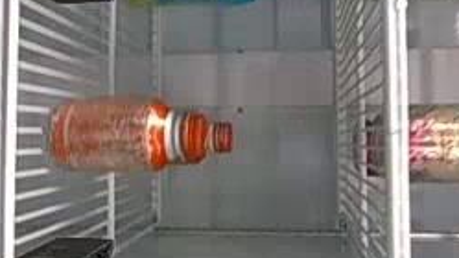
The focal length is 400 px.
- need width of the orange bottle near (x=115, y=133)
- I'd estimate 6.0 centimeters.
